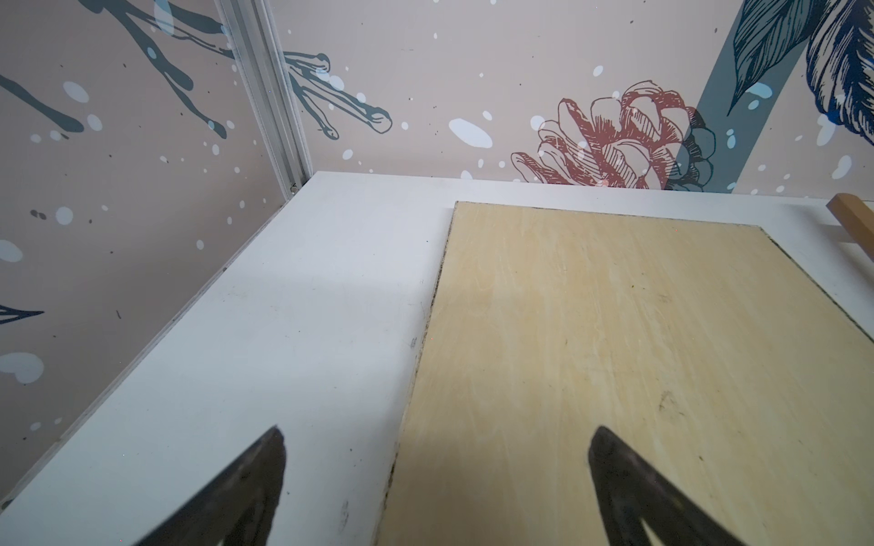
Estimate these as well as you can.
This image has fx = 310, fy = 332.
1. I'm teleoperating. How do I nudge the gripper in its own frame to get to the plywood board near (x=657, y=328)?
155 mm right, then 45 mm down, then 111 mm forward
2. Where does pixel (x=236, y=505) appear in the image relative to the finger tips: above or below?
below
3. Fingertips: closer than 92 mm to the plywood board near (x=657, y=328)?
nope
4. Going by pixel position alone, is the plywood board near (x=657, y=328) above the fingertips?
yep
